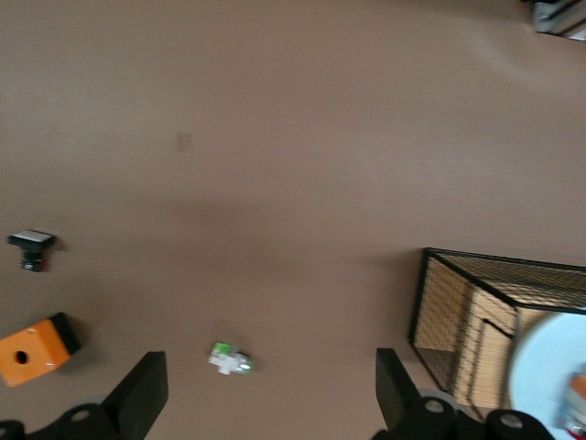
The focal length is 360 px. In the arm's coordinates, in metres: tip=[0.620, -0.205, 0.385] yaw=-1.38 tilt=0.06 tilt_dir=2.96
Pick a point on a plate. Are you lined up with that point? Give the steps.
Plate: pixel (550, 355)
Spot straight below the gripper: (295, 227)
Error right in the picture: about 0.293 m
Error up in the picture: about -0.126 m
Picture right, in the arm's axes = (cos(yaw), sin(yaw)) = (cos(-1.38), sin(-1.38)) = (0.190, -0.982)
Picture up, in the arm's axes = (-sin(yaw), cos(yaw)) = (0.982, 0.190)
Move = error right * picture right + error up * picture up = 0.293 * (0.190, -0.982) + (-0.126) * (0.982, 0.190) = (-0.068, -0.312) m
Goal = tip + move = (0.620, -0.205) + (-0.068, -0.312) = (0.552, -0.517) m
Distance to move = sqrt((-0.068)^2 + (-0.312)^2) = 0.319 m
Lined up (within 0.02 m)? 0.319 >= 0.02, so no
